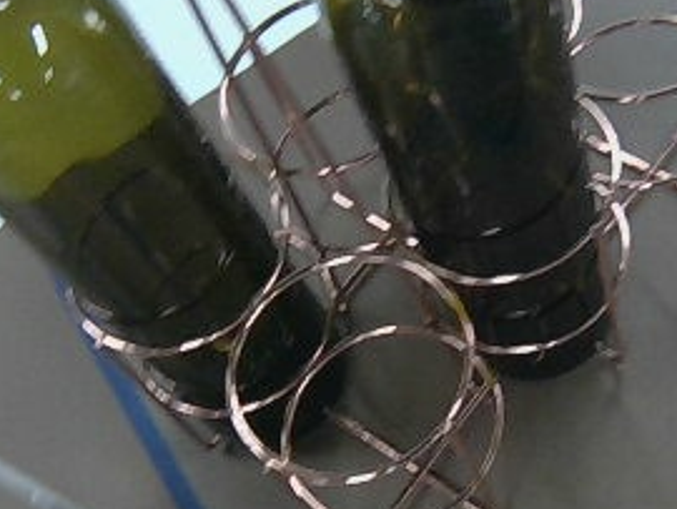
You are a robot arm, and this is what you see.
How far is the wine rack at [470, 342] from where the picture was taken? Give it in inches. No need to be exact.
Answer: I'd say 18 in.
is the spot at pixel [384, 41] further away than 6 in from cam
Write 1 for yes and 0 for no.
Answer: 1
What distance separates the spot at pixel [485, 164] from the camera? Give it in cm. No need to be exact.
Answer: The camera is 37 cm from the spot at pixel [485, 164].
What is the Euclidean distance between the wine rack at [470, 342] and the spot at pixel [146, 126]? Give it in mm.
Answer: About 155 mm, straight-line.
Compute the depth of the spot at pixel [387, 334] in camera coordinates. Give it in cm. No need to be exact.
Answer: I'd say 53 cm.
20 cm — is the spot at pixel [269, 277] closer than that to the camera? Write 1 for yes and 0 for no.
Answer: 0
